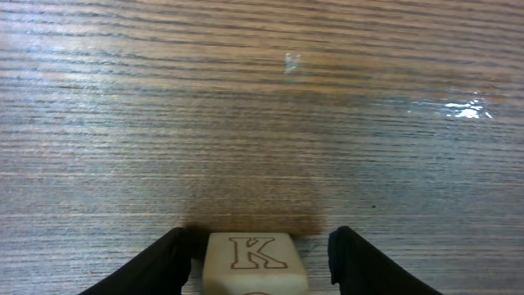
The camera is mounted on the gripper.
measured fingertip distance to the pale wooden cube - 0.018m
